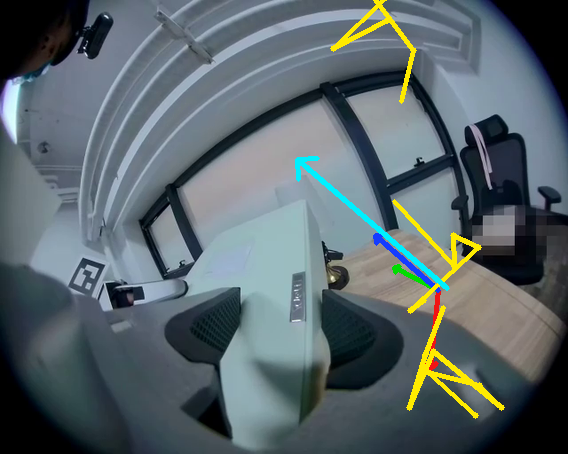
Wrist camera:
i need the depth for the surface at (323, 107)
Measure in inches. ~30.6 inches
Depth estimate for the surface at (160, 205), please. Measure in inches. ~47.1 inches
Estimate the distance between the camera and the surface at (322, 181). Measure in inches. ~34.8 inches
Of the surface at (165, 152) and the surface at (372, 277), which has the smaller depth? The surface at (372, 277)
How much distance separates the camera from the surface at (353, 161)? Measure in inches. ~32.0 inches
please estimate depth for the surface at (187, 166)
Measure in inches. ~39.7 inches
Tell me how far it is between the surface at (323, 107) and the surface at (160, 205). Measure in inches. ~72.4 inches
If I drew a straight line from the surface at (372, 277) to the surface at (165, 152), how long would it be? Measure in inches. ~55.0 inches
